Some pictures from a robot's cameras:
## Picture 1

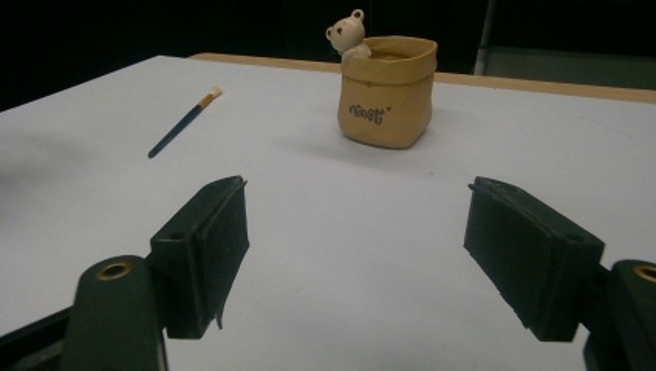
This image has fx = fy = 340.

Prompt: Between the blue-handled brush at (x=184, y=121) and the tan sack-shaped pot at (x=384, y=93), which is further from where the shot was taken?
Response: The blue-handled brush

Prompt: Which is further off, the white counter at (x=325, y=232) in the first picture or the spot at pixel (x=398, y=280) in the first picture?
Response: The white counter at (x=325, y=232) in the first picture

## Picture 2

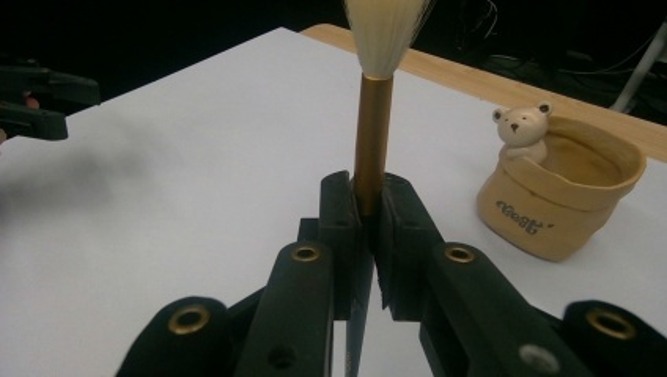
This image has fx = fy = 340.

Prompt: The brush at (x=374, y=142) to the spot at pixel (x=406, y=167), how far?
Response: 25.4 centimeters

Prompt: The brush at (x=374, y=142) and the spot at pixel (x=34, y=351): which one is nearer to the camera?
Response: The brush at (x=374, y=142)

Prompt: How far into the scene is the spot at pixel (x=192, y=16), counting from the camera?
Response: 102.3 centimeters

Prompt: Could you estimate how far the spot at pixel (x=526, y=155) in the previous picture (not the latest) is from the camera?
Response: 26.8 centimeters

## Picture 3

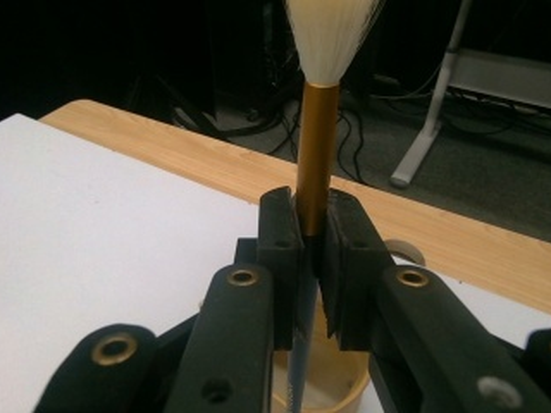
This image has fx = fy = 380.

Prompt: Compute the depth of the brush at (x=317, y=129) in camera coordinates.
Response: 8.5 centimeters

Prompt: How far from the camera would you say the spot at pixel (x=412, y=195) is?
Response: 139.4 centimeters

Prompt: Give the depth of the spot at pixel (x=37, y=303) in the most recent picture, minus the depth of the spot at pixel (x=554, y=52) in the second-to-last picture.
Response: -122.0 centimeters

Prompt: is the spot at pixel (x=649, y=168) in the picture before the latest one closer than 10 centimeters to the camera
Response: No

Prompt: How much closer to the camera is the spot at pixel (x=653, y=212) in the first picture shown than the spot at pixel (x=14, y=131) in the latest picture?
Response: 29.1 centimeters

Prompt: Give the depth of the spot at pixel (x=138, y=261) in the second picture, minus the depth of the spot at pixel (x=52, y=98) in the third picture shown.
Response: -95.0 centimeters

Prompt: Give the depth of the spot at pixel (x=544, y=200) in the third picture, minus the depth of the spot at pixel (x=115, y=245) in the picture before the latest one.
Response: 105.6 centimeters

